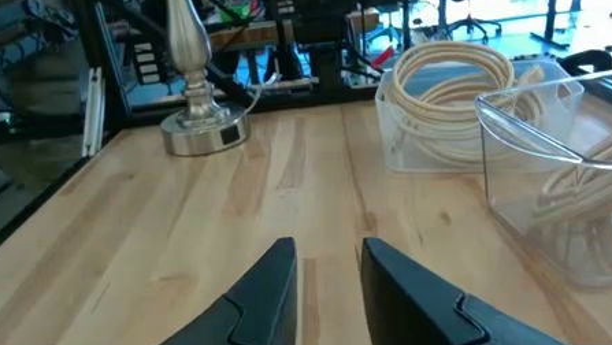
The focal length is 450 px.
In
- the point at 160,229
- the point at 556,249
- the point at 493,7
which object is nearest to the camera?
the point at 556,249

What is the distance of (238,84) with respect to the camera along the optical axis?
0.736 m

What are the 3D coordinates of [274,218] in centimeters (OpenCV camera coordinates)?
(-3.1, 4.4, 43.0)

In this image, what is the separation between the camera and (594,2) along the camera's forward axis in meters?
4.284

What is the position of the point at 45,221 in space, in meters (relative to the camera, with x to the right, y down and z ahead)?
(-0.290, 0.054, 0.487)

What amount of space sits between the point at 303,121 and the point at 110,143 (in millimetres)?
311

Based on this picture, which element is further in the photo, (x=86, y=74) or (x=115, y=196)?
(x=86, y=74)

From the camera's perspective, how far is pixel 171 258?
38.9cm

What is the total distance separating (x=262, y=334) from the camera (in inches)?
2.43

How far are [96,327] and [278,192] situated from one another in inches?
8.85

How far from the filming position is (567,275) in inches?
12.09

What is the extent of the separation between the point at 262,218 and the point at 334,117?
290 millimetres

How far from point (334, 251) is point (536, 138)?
172 millimetres

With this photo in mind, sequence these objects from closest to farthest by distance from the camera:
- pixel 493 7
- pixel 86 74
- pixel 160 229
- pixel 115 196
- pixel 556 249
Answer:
pixel 556 249
pixel 160 229
pixel 115 196
pixel 86 74
pixel 493 7

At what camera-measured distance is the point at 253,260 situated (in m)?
0.372

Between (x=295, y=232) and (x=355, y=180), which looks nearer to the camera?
(x=295, y=232)

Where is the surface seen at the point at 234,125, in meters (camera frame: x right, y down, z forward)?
(-0.099, -0.065, 0.620)

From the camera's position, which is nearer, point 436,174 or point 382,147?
point 436,174

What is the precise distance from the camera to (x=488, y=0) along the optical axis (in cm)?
428.0

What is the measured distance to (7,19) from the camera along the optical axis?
2.637 ft

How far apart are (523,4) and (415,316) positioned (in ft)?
16.258

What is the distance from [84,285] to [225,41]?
1446 mm

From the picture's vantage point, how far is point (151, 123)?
762 mm
